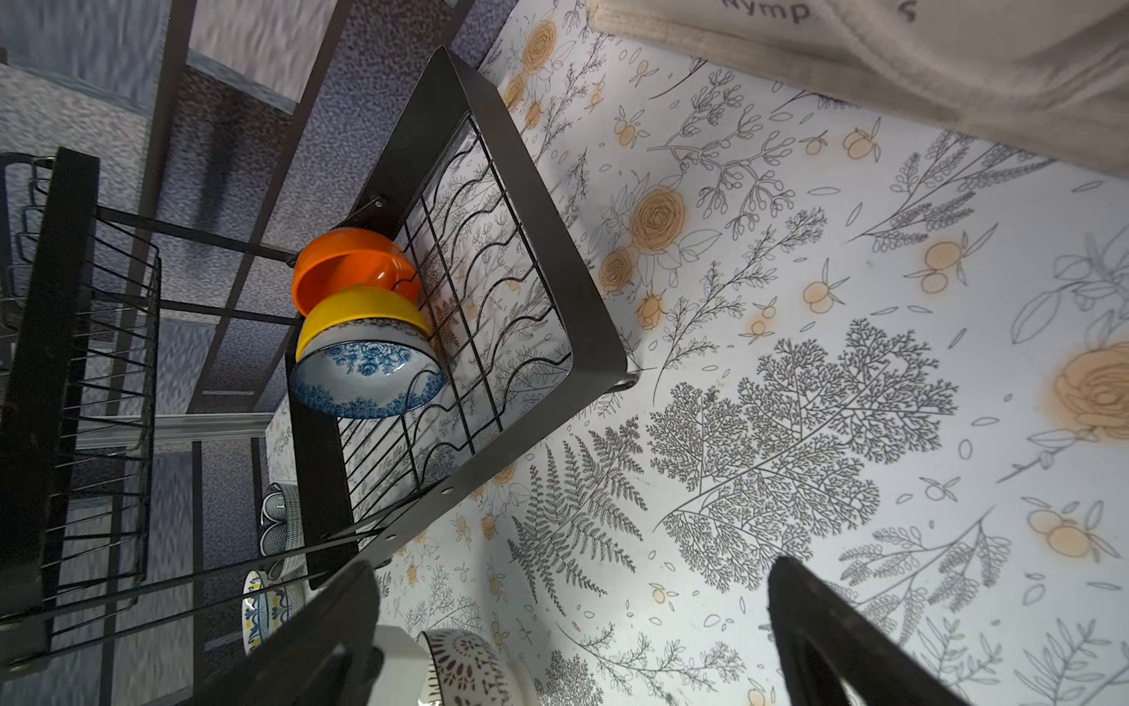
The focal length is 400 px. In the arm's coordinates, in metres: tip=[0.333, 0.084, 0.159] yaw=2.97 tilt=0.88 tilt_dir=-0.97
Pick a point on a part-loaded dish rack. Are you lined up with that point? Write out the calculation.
Part-loaded dish rack: at (527, 344)
Spot straight below the gripper: (756, 487)
Error right in the image ≈ -0.171 m
Error up in the image ≈ 0.086 m
Image right, in the arm's axes = (cos(yaw), sin(yaw)) = (cos(2.97), sin(2.97)) = (-0.985, 0.171)
Image up, in the arm's axes = (-sin(yaw), cos(yaw)) = (-0.171, -0.985)
Move = error right × image right + error up × image up = -0.171 × (-0.985, 0.171) + 0.086 × (-0.171, -0.985) = (0.154, -0.114) m
Target = tip + move = (0.333, 0.084) + (0.154, -0.114) = (0.487, -0.030) m
Distance to move = √(0.154² + (-0.114)²) = 0.192 m
Lined up (within 0.02 m)? 0.192 ≥ 0.02, so no
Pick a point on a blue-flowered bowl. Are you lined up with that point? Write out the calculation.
Blue-flowered bowl: at (366, 371)
Spot straight below the gripper: (756, 487)
Error right in the image ≈ -0.345 m
Error up in the image ≈ 0.070 m
Image right, in the arm's axes = (cos(yaw), sin(yaw)) = (cos(2.97), sin(2.97)) = (-0.985, 0.171)
Image up, in the arm's axes = (-sin(yaw), cos(yaw)) = (-0.171, -0.985)
Move = error right × image right + error up × image up = -0.345 × (-0.985, 0.171) + 0.070 × (-0.171, -0.985) = (0.328, -0.128) m
Target = tip + move = (0.333, 0.084) + (0.328, -0.128) = (0.661, -0.044) m
Distance to move = √(0.328² + (-0.128)²) = 0.352 m
Lined up (within 0.02 m)? 0.352 ≥ 0.02, so no
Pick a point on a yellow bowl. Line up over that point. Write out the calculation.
Yellow bowl: at (358, 302)
Spot straight below the gripper: (756, 487)
Error right in the image ≈ -0.278 m
Error up in the image ≈ 0.117 m
Image right, in the arm's axes = (cos(yaw), sin(yaw)) = (cos(2.97), sin(2.97)) = (-0.985, 0.171)
Image up, in the arm's axes = (-sin(yaw), cos(yaw)) = (-0.171, -0.985)
Move = error right × image right + error up × image up = -0.278 × (-0.985, 0.171) + 0.117 × (-0.171, -0.985) = (0.254, -0.163) m
Target = tip + move = (0.333, 0.084) + (0.254, -0.163) = (0.587, -0.079) m
Distance to move = √(0.254² + (-0.163)²) = 0.302 m
Already lined up (within 0.02 m)? 0.302 ≥ 0.02, so no
